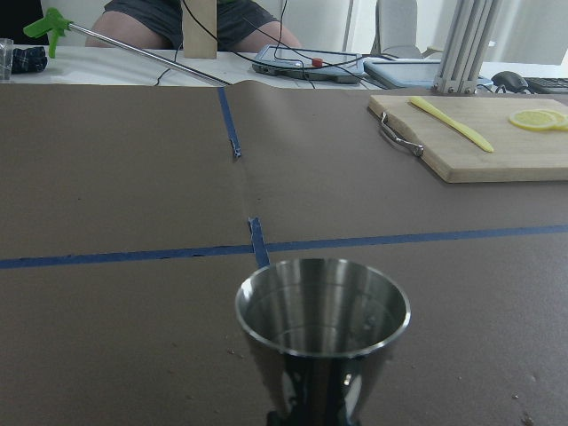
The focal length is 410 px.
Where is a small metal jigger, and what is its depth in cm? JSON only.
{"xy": [322, 321], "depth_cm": 17.6}
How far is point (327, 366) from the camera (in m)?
0.129
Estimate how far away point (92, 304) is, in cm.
26.0
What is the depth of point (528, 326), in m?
0.275
